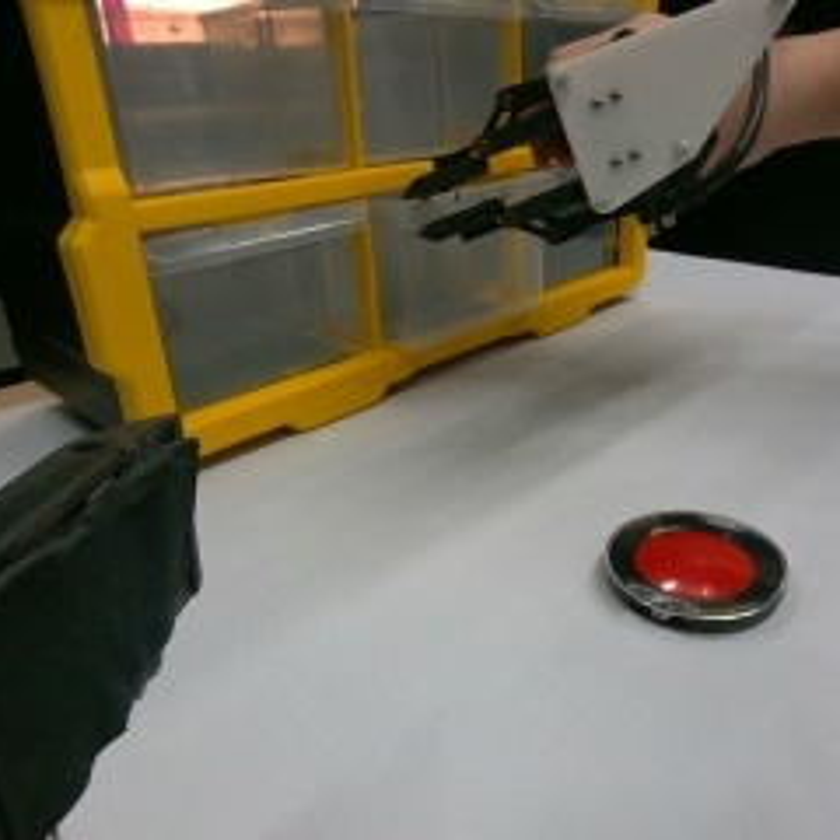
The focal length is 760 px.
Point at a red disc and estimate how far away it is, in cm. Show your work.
Position in the image: (694, 565)
Opposite edges: (637, 557), (755, 574)
Span in pixels = √((755 − 637)² + (574 − 557)²) = 119 px
Physical span ≈ 3.9 cm
Distance from the camera = focal length × physical span / span in pixels = 760 × 3.9 / 119 = 24.9 cm
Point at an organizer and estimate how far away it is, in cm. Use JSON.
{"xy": [253, 117], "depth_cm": 33.3}
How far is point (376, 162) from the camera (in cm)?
38.9
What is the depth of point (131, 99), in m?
0.292
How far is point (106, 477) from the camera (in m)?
0.078
